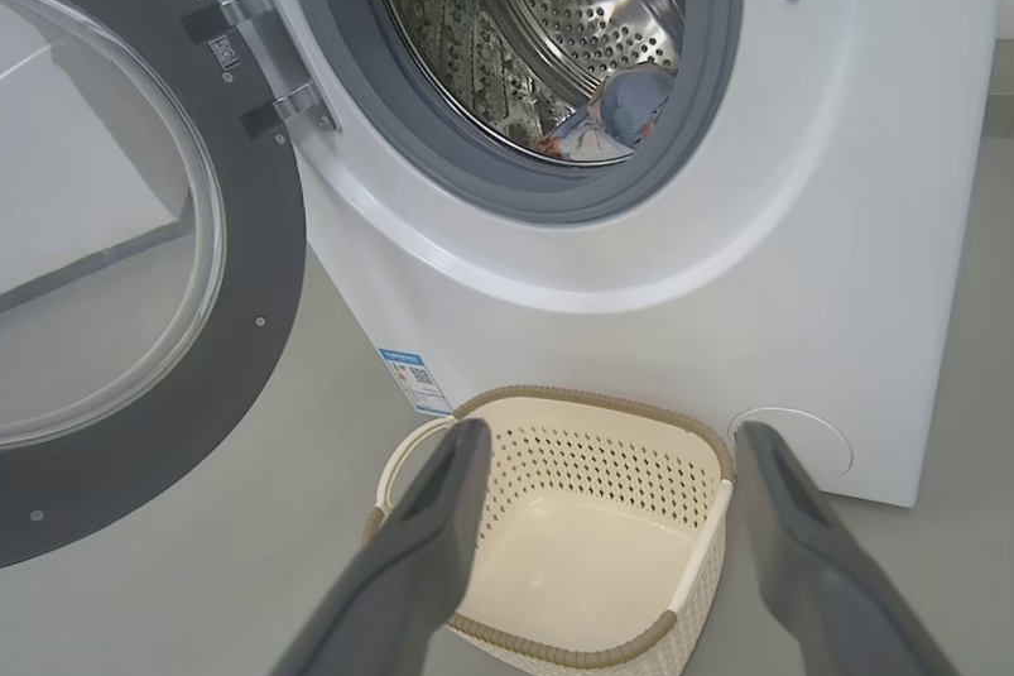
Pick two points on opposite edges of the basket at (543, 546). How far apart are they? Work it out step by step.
Real size ≈ 22.2 cm
Endpoints: (506, 661), (594, 395)
Size in the image = √((594 − 506)² + (661 − 395)²) = 280 px
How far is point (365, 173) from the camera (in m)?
0.532
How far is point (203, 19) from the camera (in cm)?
41.8
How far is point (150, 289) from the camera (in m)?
0.434
